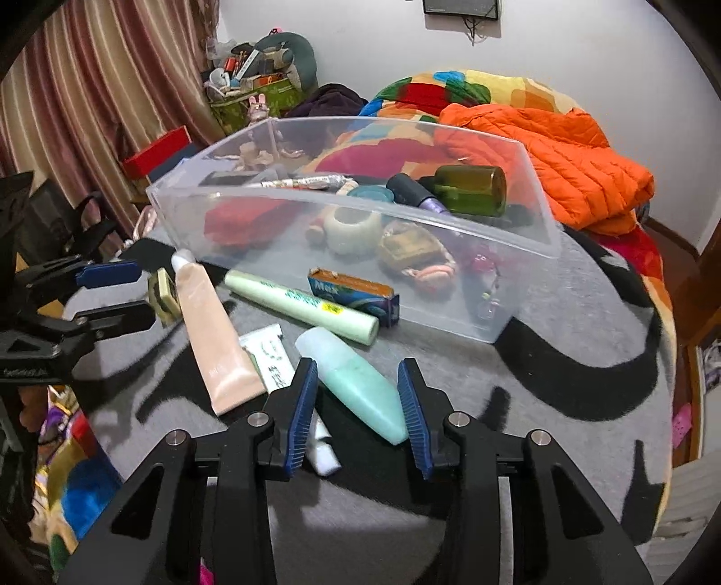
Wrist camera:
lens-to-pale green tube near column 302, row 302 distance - 0.152 m
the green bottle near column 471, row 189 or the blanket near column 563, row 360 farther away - The green bottle
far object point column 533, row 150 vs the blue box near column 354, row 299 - Point column 533, row 150
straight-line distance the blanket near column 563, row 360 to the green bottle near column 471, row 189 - 0.140 m
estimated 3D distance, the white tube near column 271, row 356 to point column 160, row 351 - 0.091 m
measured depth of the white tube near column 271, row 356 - 0.134 m
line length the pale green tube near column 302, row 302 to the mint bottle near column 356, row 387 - 0.059 m
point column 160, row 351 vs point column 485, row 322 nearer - Point column 485, row 322
